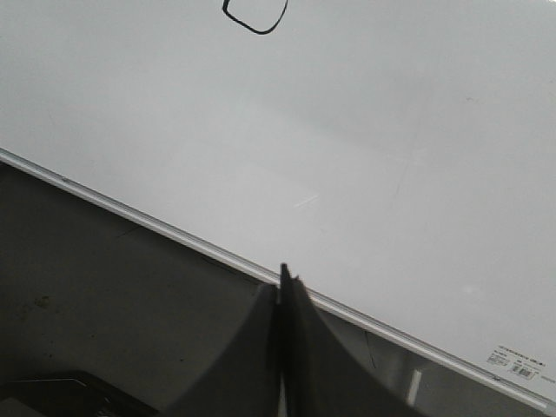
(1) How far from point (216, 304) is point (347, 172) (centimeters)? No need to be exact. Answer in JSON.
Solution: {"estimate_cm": 86}
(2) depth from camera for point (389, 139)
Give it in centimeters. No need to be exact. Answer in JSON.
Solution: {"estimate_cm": 37}
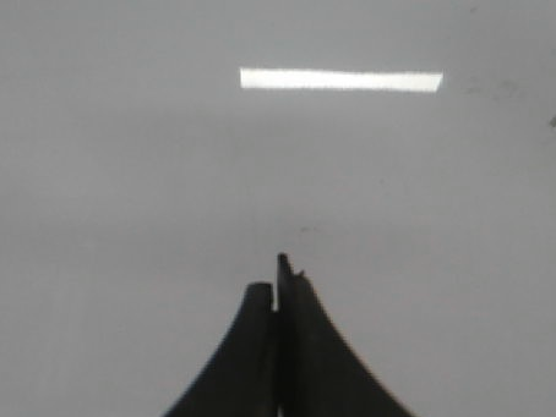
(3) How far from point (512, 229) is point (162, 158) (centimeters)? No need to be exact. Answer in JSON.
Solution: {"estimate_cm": 21}
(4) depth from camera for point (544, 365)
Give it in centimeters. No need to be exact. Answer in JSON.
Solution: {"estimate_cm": 38}
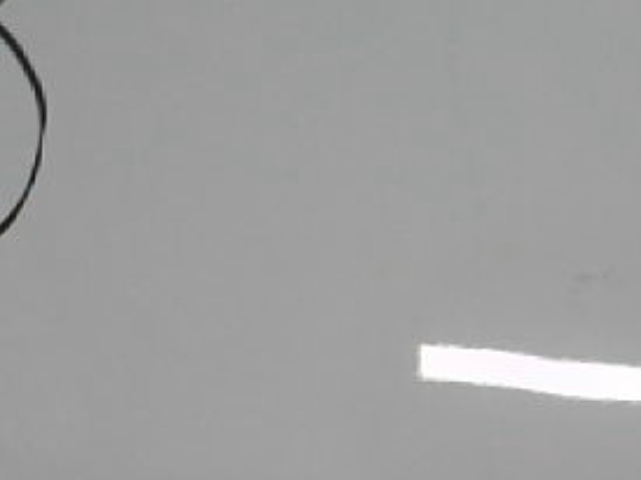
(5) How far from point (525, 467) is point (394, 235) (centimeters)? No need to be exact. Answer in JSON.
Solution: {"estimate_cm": 8}
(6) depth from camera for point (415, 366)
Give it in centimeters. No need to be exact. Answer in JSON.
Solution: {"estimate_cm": 33}
